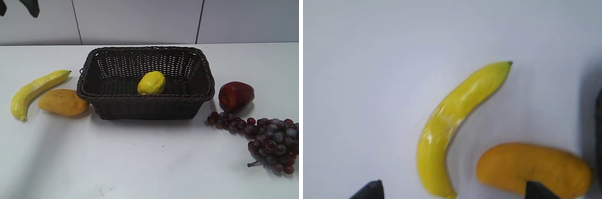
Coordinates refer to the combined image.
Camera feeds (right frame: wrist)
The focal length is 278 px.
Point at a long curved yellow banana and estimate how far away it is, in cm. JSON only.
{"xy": [451, 127], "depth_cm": 30.4}
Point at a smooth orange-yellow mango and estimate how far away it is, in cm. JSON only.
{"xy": [532, 170], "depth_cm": 30.1}
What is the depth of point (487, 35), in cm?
33.0
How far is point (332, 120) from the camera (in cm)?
32.7
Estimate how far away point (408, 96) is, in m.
0.33
